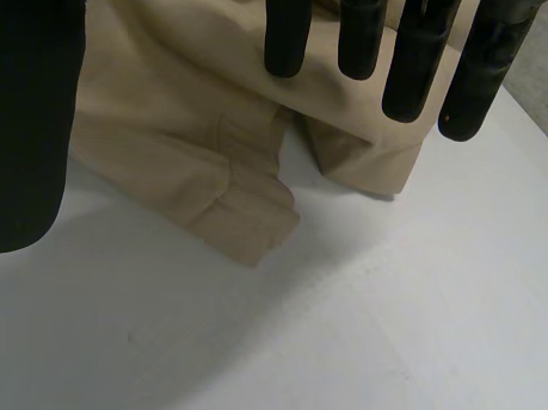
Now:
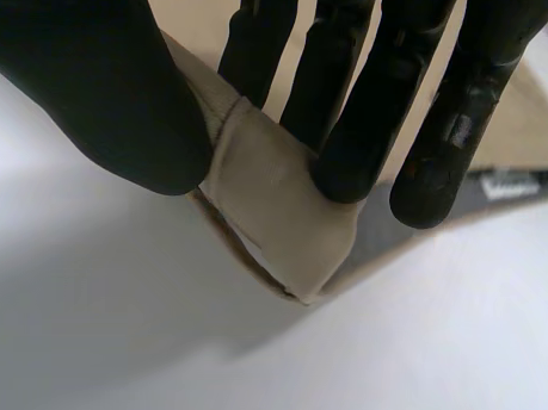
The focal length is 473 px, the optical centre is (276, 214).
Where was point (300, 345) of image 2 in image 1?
[289, 341]
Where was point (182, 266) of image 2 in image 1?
[158, 261]
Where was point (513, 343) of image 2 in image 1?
[493, 336]
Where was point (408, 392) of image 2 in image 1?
[402, 387]
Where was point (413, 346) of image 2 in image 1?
[401, 340]
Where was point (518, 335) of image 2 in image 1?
[496, 328]
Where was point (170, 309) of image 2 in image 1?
[149, 306]
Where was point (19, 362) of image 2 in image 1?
out of view
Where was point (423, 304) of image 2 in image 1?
[404, 299]
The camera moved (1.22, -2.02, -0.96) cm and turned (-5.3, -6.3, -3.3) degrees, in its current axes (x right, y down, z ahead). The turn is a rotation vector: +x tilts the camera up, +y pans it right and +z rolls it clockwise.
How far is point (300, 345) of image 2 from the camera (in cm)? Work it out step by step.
In image 1: (289, 341)
Lens distortion: small
Corrected for the turn = (289, 341) rotated by (5.3, 6.3, 3.3) degrees = (335, 298)
Parallax in y = 298 - 345 = -47 px
Pixels from centre = 298 - 214 = 84 px
Depth = (focal length × move down - pixels from centre × move ahead) / parallax = (473 × (-2.02) - 84 × (-0.96)) / (-47) = (-955.46 - (-80.64)) / (-47) = -874.82 / (-47) = 18.6 cm
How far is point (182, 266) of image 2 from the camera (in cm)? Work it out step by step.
In image 1: (158, 261)
Lens distortion: small
Corrected for the turn = (158, 261) rotated by (5.3, 6.3, 3.3) degrees = (211, 211)
Parallax in y = 211 - 266 = -55 px
Pixels from centre = 211 - 214 = -3 px
Depth = (focal length × move down - pixels from centre × move ahead) / parallax = (473 × (-2.02) - (-3) × (-0.96)) / (-55) = (-955.46 - 2.88) / (-55) = -958.34 / (-55) = 17.4 cm
